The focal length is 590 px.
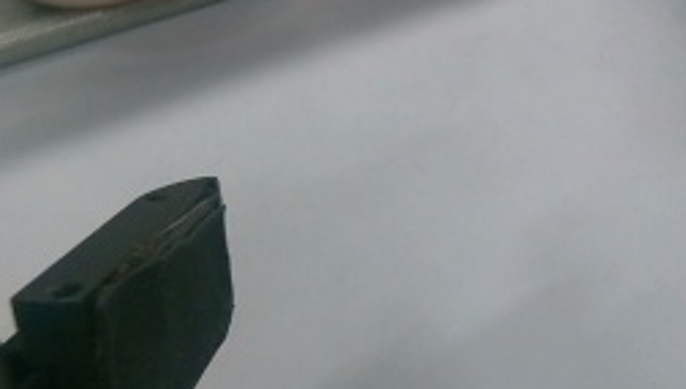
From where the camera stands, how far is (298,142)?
185 millimetres

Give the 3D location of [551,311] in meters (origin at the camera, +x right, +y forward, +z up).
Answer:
(0.054, 0.145, -0.030)

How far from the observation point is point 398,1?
0.227 meters

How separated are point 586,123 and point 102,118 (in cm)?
15.2

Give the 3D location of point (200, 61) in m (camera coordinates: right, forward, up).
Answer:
(-0.047, 0.210, 0.045)

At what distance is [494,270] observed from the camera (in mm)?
154

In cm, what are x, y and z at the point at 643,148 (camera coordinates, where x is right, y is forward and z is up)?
(9.5, 17.7, 1.5)

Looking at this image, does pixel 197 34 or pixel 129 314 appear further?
pixel 197 34

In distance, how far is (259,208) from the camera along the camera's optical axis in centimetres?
17.1

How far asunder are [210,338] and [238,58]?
144 millimetres

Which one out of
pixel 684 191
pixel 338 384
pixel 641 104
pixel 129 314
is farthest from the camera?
pixel 641 104

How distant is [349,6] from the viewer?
0.741 ft

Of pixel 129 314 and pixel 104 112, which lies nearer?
pixel 129 314

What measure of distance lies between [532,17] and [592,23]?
0.023m

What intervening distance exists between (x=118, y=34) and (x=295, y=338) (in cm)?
13.4

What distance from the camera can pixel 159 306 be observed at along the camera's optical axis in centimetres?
7.1

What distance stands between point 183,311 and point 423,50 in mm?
156

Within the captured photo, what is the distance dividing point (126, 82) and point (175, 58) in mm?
18

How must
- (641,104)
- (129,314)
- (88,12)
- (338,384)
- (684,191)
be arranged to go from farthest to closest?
(88,12) → (641,104) → (684,191) → (338,384) → (129,314)

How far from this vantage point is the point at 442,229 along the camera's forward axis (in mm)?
163

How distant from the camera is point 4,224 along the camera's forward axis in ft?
0.565

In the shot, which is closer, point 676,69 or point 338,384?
point 338,384

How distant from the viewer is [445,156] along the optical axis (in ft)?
0.587
